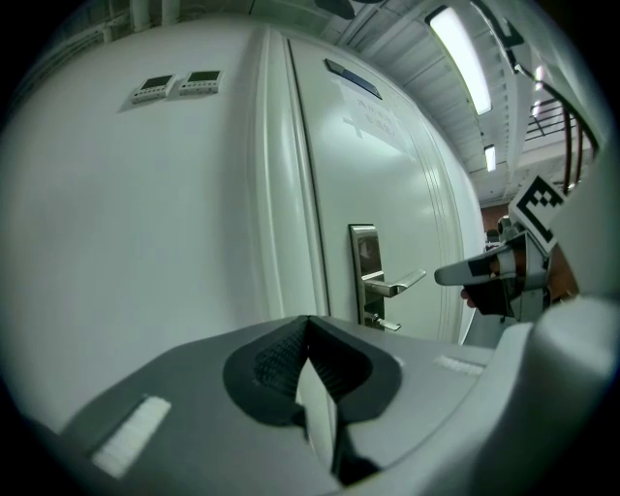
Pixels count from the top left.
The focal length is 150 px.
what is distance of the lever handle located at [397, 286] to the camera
In camera coordinates, the lever handle located at [397, 286] has a depth of 8.8 inches.

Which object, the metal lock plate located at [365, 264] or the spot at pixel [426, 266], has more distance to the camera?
For the metal lock plate located at [365, 264] versus the spot at pixel [426, 266], the deeper object is the spot at pixel [426, 266].

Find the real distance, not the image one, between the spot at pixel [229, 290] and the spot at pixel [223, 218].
The distance from the spot at pixel [229, 290] to the spot at pixel [223, 218] is 3.7 inches.

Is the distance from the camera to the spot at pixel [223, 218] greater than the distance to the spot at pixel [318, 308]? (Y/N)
N

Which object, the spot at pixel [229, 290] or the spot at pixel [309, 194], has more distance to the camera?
Given the spot at pixel [229, 290] and the spot at pixel [309, 194], the farther one from the lens is the spot at pixel [309, 194].

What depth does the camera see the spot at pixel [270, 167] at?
The camera's distance to the spot at pixel [270, 167] comes out to 7.5 inches.

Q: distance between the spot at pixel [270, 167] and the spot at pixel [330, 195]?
The direct distance between the spot at pixel [270, 167] and the spot at pixel [330, 195] works out to 4.5 inches.

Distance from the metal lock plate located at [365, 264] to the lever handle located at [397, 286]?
The real-world distance between the lever handle located at [397, 286] and the metal lock plate located at [365, 264] is approximately 2.7 inches.

